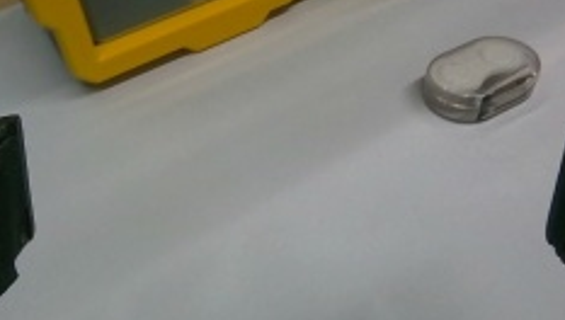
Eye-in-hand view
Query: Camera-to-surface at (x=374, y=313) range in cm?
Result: 21.5 centimetres.
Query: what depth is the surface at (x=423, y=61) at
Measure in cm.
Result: 31.9 centimetres.
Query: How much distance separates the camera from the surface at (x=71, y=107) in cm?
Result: 30.4 centimetres.
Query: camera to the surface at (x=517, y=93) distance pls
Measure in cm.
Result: 28.3 centimetres.
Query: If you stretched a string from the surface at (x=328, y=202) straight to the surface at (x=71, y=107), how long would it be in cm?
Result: 16.4 centimetres.
